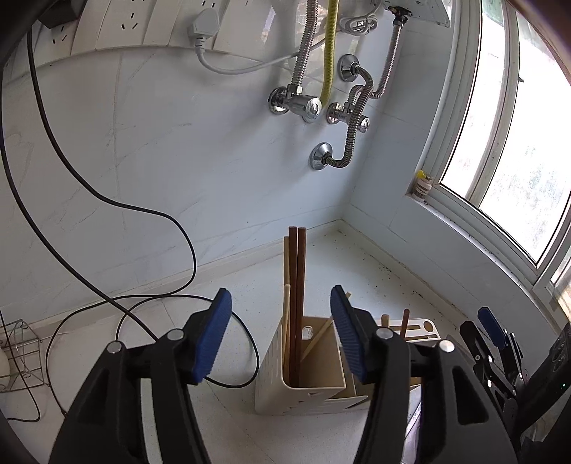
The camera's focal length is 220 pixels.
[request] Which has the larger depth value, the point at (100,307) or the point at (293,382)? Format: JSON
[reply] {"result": "point at (100,307)"}
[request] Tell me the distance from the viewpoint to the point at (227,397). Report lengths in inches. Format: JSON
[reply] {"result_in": 9.9}
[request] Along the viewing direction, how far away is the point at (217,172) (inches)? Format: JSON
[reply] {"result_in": 12.2}
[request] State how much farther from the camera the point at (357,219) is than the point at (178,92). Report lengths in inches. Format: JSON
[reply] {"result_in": 18.1}
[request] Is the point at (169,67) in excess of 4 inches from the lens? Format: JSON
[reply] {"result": true}
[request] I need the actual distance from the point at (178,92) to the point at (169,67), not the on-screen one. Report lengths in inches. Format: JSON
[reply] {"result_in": 1.5}
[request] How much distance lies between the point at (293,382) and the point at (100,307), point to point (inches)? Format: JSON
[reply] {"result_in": 13.2}
